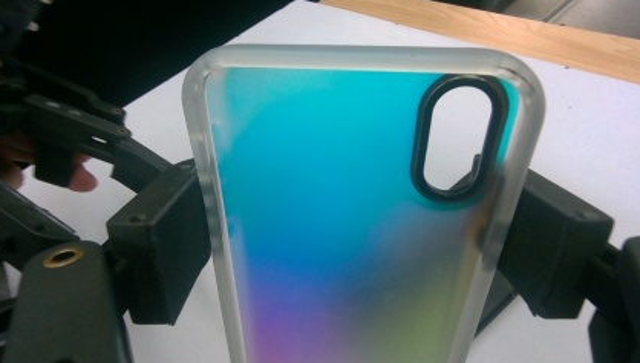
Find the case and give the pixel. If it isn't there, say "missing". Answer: (x=339, y=228)
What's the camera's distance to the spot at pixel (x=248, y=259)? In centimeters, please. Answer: 9.3
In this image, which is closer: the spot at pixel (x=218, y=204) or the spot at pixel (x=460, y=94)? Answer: spot at pixel (x=218, y=204)
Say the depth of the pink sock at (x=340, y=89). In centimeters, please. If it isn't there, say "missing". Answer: missing
